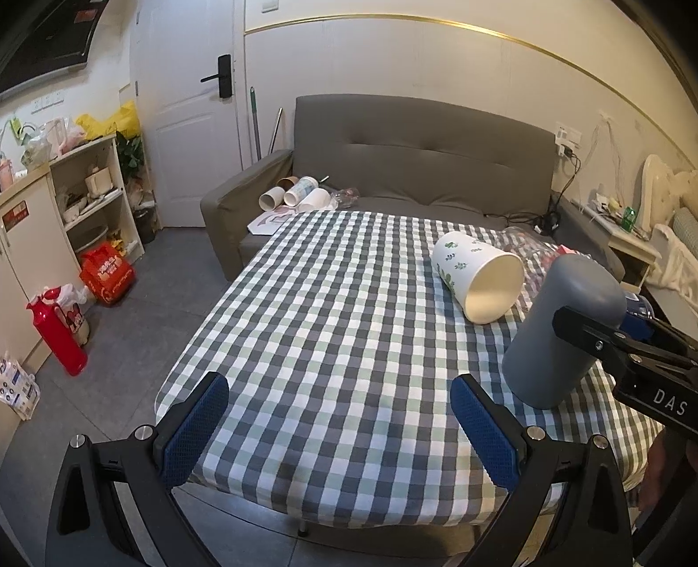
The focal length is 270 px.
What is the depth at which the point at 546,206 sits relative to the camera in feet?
3.087

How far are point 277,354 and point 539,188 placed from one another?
4.051ft

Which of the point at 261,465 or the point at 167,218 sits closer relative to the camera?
the point at 261,465

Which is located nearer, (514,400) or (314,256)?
(514,400)

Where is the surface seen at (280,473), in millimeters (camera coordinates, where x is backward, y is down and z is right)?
(-125, 109, -39)

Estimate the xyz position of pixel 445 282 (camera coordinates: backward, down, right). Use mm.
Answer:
(-261, -2, 96)

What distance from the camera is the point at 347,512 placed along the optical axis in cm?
11.0

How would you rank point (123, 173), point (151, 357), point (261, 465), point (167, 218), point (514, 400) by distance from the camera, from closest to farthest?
point (261, 465) → point (514, 400) → point (151, 357) → point (123, 173) → point (167, 218)

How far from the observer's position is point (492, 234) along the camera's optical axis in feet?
1.272

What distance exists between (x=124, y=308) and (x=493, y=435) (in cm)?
142.5

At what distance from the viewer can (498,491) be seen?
0.360ft

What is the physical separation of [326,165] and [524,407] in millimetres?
1123

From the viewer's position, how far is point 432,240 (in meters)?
0.360

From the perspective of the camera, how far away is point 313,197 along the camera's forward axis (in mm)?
946

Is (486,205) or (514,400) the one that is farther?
(486,205)

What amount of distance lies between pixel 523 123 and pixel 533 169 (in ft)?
0.692

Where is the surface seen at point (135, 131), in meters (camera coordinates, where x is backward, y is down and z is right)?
(-1.092, -0.980, -1.306)

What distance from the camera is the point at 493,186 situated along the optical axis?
97.0 cm

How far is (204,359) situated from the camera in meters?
0.189

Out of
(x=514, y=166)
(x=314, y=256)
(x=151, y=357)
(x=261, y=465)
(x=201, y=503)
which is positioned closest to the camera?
(x=261, y=465)

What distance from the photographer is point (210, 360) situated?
7.43 inches

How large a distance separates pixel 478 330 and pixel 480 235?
21.5 centimetres

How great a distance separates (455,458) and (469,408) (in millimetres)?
78
